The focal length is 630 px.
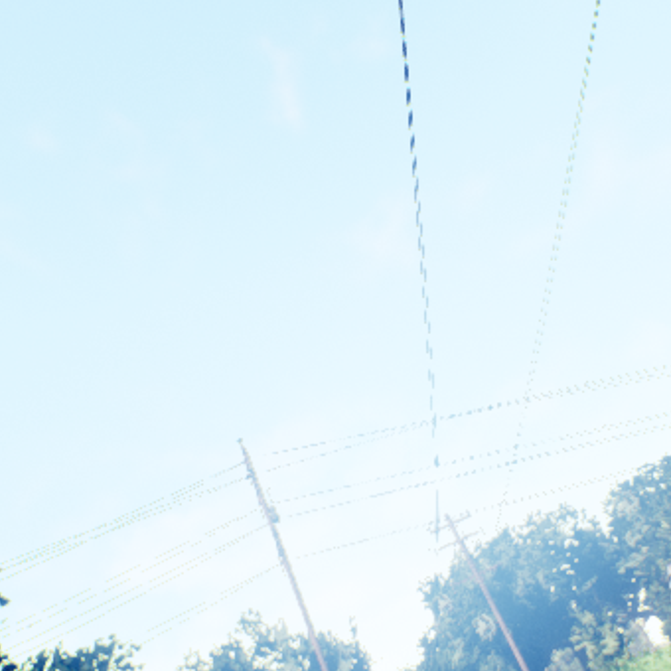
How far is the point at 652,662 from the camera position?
23.1 meters

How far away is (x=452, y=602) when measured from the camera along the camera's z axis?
71820mm

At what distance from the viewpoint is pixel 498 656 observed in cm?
6574

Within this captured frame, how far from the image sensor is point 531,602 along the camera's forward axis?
234ft

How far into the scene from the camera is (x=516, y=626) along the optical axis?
7037 centimetres

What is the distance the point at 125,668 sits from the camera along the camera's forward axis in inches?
1913

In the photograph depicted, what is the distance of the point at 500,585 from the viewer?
7251cm

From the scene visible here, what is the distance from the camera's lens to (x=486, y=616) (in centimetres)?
6452

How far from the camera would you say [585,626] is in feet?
147
